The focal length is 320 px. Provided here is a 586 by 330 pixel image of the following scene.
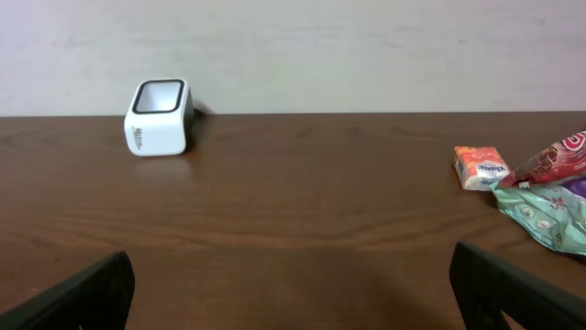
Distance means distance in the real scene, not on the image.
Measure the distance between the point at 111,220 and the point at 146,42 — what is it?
0.34m

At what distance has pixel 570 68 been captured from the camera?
22.40 inches

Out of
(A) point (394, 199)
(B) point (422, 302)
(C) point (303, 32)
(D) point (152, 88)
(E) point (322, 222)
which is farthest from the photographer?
(C) point (303, 32)

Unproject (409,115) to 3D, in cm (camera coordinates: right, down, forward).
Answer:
(22.2, -9.3, 60.0)

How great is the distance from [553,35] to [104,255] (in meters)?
0.74

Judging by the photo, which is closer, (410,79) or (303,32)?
(303,32)

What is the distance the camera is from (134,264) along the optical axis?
0.31m

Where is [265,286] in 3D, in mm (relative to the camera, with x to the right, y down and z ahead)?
(-25, 110, 286)

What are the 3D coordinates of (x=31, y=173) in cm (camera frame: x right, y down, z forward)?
(-38.4, 1.2, 44.8)

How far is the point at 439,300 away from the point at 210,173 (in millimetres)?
314

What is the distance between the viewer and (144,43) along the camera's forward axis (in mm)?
551

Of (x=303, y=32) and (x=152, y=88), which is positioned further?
(x=303, y=32)

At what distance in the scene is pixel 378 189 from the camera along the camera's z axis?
0.41m

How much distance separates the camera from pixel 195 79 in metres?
0.58

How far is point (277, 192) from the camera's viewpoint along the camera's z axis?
0.40 m

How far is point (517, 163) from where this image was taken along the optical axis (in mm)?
455

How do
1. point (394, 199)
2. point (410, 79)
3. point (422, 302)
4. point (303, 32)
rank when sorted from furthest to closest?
point (410, 79) → point (303, 32) → point (394, 199) → point (422, 302)

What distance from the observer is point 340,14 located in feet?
1.72

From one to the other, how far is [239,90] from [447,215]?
0.41m

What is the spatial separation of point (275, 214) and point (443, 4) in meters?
0.45

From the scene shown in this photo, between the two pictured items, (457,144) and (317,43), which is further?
(317,43)

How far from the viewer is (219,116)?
610 mm

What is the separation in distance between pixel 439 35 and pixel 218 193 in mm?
456
